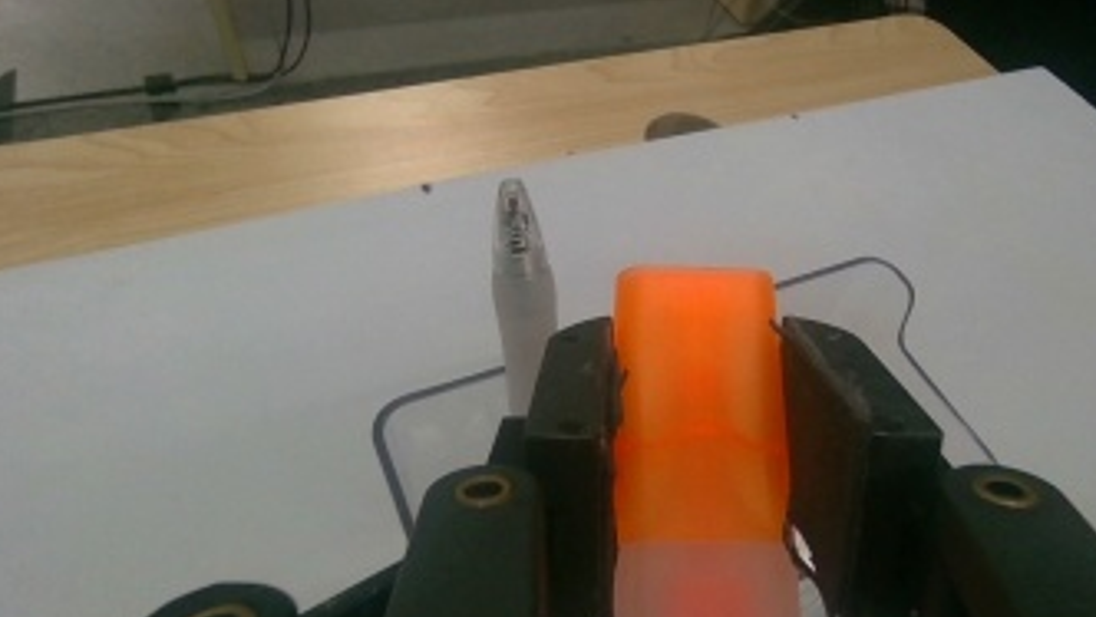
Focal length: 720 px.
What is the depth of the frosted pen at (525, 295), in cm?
12.9
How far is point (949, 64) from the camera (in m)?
0.480
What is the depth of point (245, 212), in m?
0.319
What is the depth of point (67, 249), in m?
0.294
